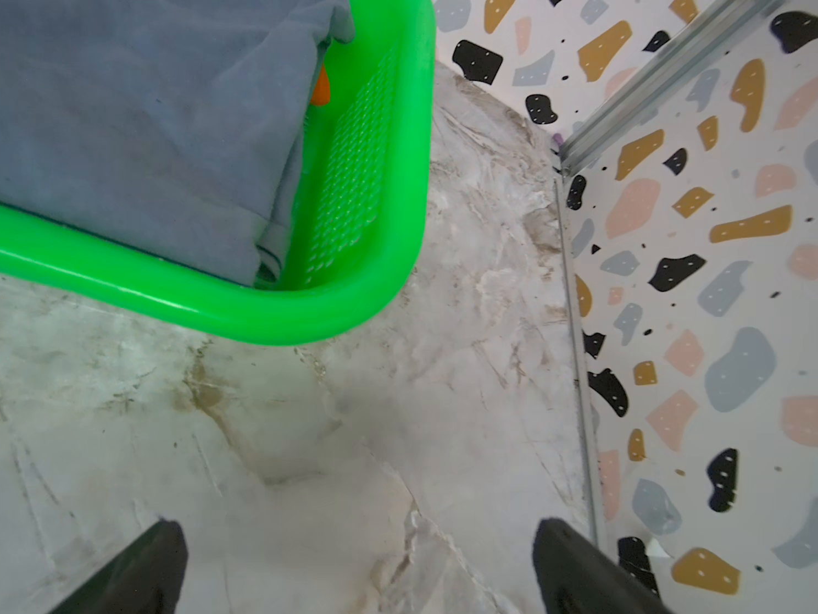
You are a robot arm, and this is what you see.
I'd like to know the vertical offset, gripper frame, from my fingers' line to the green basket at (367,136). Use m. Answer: Around 0.09 m up, I think.
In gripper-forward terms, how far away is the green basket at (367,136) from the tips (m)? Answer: Looks like 0.17 m.
